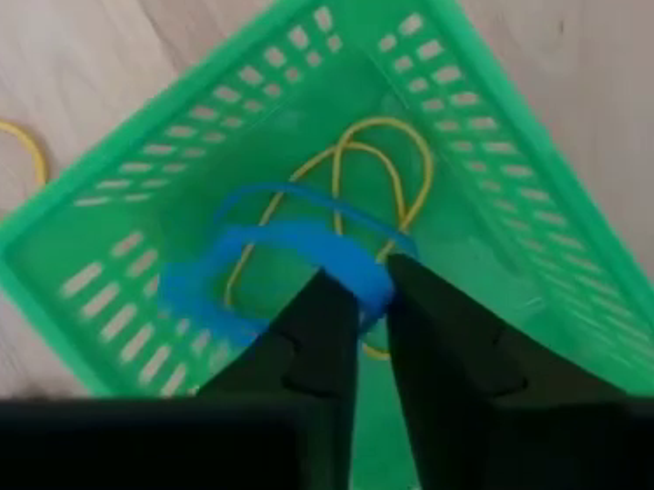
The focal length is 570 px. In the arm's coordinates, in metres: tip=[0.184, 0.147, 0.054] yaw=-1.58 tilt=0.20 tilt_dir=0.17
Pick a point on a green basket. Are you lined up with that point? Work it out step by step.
Green basket: at (343, 186)
Going straight down, the gripper lands at: (365, 213)
Error right in the image: about -0.006 m
Error up in the image: about 0.007 m
Image right, in the arm's axes = (cos(yaw), sin(yaw)) = (cos(-1.58), sin(-1.58)) = (-0.009, -1.000)
Image up, in the arm's axes = (-sin(yaw), cos(yaw)) = (1.000, -0.009)
Move = error right * image right + error up * image up = -0.006 * (-0.009, -1.000) + 0.007 * (1.000, -0.009) = (0.007, 0.006) m
Target = tip + move = (0.184, 0.147) + (0.007, 0.006) = (0.191, 0.153) m
Distance to move = sqrt(0.007^2 + 0.006^2) = 0.009 m
Lined up (within 0.02 m)? 0.009 < 0.02, so yes
